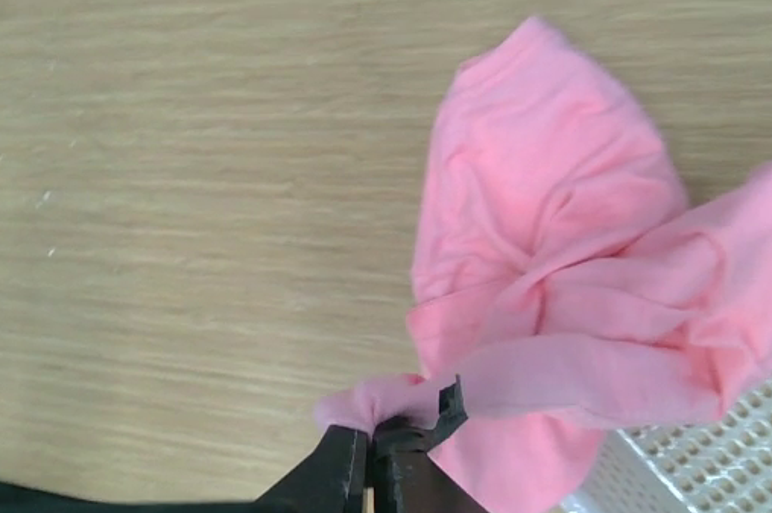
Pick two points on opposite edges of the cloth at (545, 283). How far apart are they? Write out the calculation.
Real size ≈ 22.8 cm
Opposite edges: (422, 217), (743, 390)
Size in the image = √((743 - 422)² + (390 - 217)²) = 365 px
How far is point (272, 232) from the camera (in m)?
0.464
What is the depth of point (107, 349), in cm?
51.3
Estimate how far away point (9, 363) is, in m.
0.545
